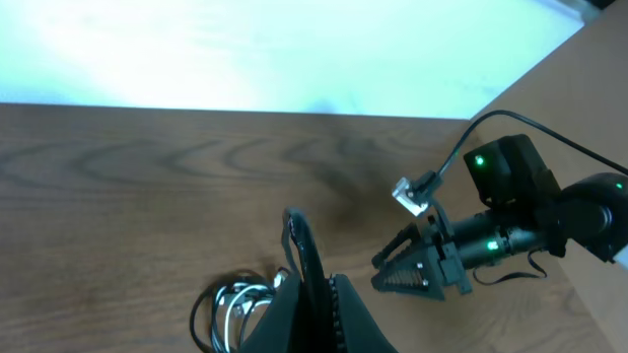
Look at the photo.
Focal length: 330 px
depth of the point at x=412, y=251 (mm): 358
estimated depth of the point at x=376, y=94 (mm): 730
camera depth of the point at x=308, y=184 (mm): 602
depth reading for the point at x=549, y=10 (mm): 676
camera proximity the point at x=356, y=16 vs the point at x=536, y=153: point at x=536, y=153
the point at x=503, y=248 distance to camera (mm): 353
